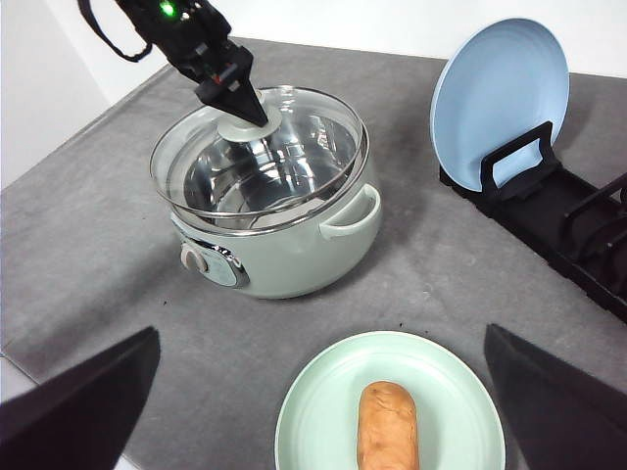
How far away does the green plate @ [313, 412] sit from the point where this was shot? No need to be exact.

around 43 centimeters

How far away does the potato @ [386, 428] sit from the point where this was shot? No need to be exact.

around 37 centimeters

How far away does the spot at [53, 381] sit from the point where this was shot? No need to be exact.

around 8 centimeters

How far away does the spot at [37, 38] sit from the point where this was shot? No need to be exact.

around 135 centimeters

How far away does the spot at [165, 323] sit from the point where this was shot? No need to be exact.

around 55 centimeters

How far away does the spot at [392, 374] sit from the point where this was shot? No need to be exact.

around 44 centimeters

